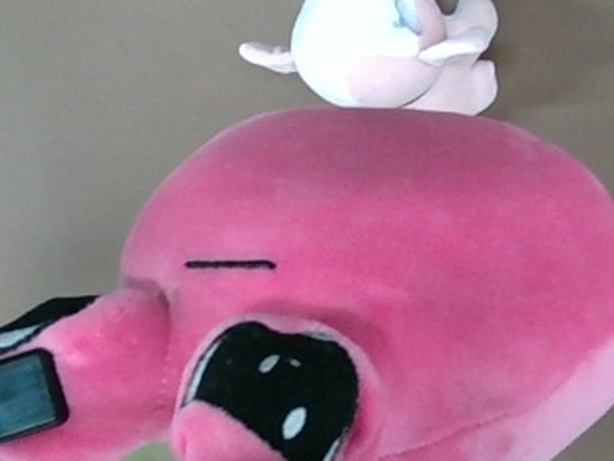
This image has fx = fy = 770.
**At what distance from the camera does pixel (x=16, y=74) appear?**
Pixel (x=16, y=74) sits about 94.2 cm away.

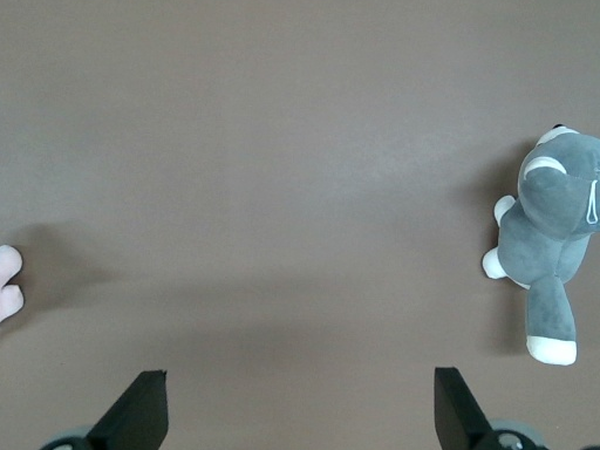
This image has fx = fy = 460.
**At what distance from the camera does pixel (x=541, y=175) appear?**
Pixel (x=541, y=175) sits about 45.2 cm away.

